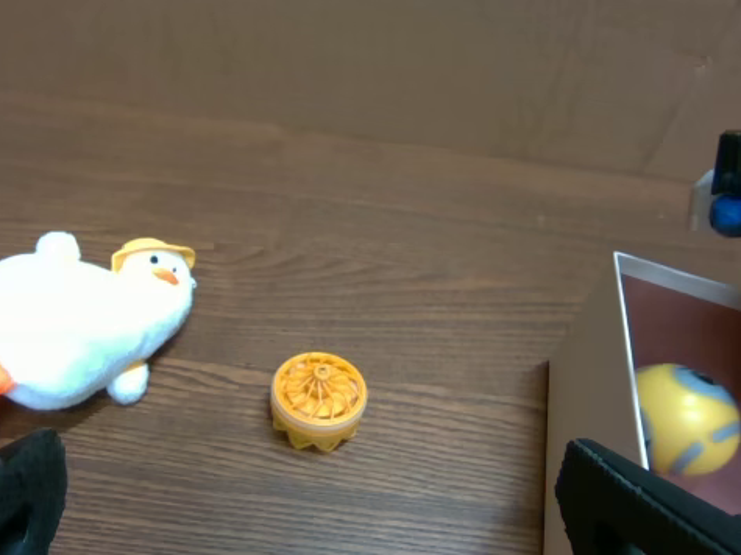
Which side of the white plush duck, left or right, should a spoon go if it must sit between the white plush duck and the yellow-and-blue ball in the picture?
Right
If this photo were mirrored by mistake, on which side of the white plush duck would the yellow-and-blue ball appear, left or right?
Left
